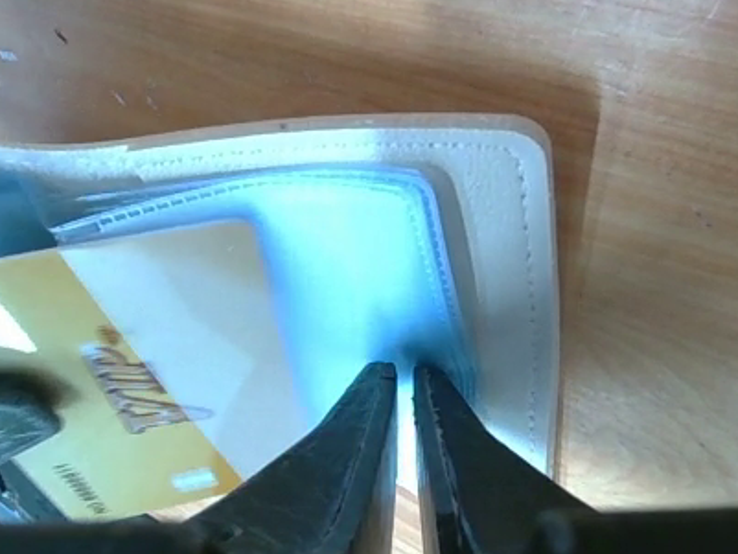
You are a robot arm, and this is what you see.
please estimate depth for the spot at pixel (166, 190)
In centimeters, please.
About 13.1 centimetres.

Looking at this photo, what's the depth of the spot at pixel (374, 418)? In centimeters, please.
About 11.1 centimetres.

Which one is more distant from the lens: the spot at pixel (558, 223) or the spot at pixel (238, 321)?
The spot at pixel (238, 321).

